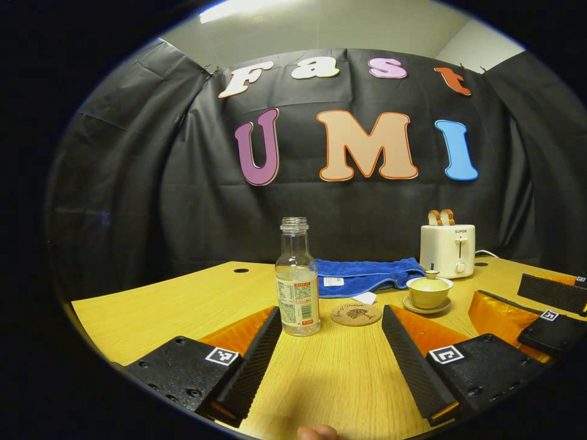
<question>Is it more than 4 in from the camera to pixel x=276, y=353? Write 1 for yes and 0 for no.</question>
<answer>1</answer>
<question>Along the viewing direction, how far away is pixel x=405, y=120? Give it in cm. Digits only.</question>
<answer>54.4</answer>
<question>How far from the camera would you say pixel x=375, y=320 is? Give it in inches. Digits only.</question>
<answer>10.6</answer>
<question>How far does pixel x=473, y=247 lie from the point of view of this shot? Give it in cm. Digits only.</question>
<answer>34.6</answer>
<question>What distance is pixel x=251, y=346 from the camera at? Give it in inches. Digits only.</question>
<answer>3.5</answer>
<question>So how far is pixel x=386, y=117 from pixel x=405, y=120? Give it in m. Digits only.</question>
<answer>0.075</answer>
